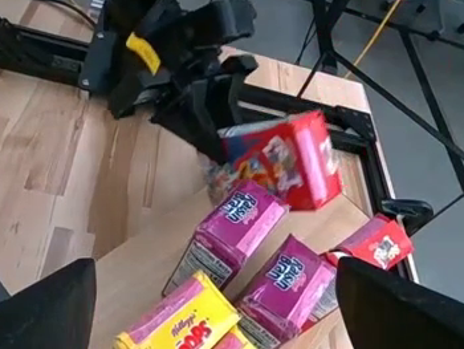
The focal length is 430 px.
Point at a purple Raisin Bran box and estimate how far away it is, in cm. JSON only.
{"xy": [232, 231], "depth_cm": 29.9}
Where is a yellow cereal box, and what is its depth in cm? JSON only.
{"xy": [170, 339], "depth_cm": 24.1}
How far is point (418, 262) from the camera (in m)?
1.765
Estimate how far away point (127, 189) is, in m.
0.506
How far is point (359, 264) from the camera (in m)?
0.098
